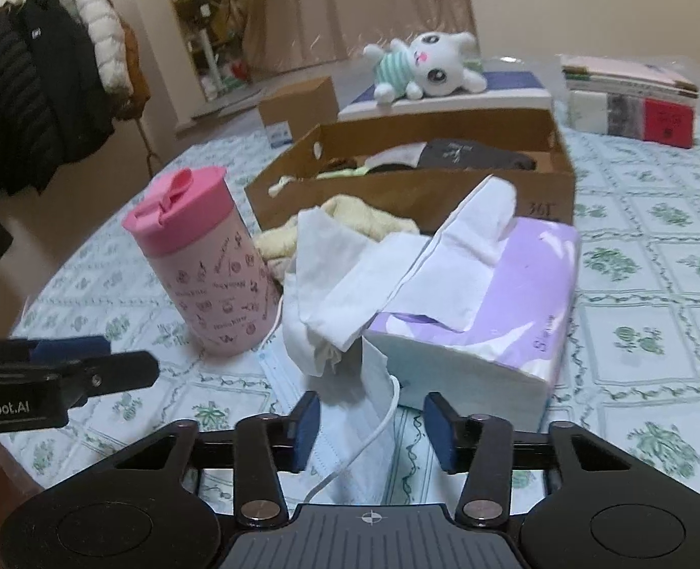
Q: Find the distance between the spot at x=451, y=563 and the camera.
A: The depth is 4.2 centimetres.
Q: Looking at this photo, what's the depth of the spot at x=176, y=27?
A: It's roughly 152.4 centimetres from the lens.
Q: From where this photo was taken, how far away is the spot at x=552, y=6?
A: Somewhere near 94.2 centimetres.
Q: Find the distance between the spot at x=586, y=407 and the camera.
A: It's about 18.3 centimetres away.
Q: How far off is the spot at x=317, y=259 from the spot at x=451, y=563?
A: ~18.7 centimetres
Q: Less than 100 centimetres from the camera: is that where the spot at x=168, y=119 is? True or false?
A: false
